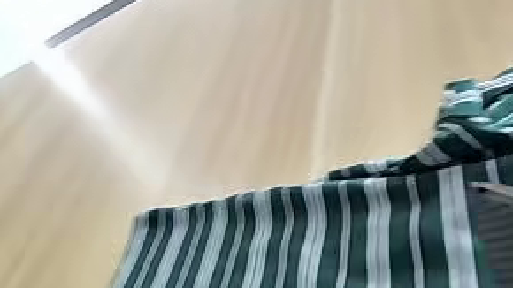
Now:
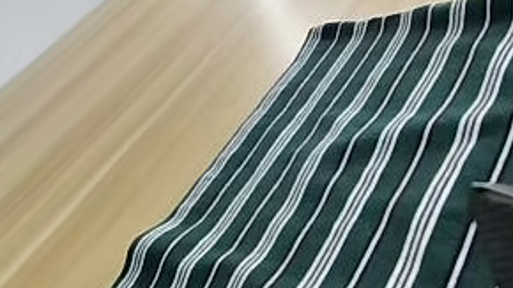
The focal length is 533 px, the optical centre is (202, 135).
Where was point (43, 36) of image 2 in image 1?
out of view
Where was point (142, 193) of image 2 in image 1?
out of view
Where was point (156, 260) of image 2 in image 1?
out of view
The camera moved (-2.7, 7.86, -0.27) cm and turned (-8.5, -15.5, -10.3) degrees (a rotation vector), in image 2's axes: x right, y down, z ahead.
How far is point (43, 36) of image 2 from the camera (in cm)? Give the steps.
Match in image 1: out of view, so can't triangulate
Depth by eye ≈ 81.3 cm
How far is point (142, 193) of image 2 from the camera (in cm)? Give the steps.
Match in image 1: out of view, so can't triangulate
Depth by eye ≈ 34.5 cm
